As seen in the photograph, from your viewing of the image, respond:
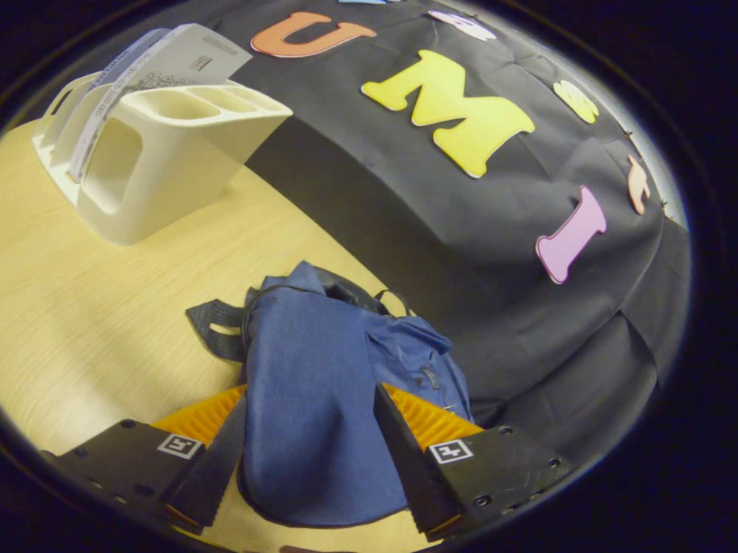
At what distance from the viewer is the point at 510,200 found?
0.500m

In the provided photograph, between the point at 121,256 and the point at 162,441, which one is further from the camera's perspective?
the point at 121,256

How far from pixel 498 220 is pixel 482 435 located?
1.829ft

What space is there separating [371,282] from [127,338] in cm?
50.5

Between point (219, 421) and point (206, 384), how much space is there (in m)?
0.107

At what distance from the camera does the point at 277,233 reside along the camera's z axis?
1.325 ft

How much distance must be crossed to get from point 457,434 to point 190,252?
0.299 metres

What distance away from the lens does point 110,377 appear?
89 millimetres

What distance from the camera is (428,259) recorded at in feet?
1.924

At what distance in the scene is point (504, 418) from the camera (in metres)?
0.633

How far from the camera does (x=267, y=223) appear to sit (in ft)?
1.314

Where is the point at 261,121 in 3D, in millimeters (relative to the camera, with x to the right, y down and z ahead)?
(-98, -189, 201)

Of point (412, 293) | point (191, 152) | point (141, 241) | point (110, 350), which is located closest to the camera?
point (110, 350)

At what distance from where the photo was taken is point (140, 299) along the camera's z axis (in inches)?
5.85

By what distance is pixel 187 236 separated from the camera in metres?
0.240

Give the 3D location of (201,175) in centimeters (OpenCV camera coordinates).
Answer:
(-16.1, -12.4, 19.7)

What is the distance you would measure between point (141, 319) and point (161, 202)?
0.122 meters

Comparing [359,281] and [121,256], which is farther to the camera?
[359,281]

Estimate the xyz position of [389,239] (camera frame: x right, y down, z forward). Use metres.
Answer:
(0.049, -0.098, 0.580)

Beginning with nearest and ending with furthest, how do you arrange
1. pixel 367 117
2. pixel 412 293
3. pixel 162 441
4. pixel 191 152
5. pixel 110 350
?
pixel 162 441 → pixel 110 350 → pixel 191 152 → pixel 367 117 → pixel 412 293

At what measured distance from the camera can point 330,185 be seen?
21.22 inches

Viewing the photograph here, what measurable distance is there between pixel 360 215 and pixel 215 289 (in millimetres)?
405
